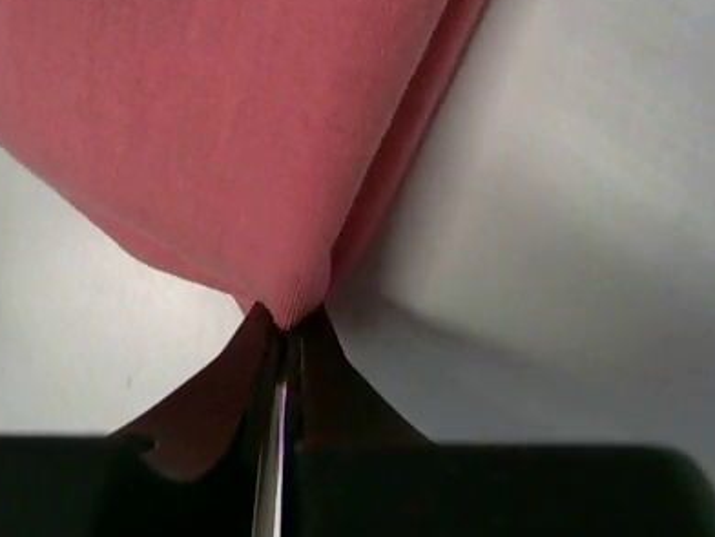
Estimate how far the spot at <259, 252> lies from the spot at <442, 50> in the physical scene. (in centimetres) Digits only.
5.0
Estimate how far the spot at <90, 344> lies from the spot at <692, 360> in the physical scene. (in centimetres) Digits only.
18.7
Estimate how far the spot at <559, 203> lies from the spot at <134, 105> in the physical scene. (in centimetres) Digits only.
9.1
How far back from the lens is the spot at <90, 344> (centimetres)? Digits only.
23.6
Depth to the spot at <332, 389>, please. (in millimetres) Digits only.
94
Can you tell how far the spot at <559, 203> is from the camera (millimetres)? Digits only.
118
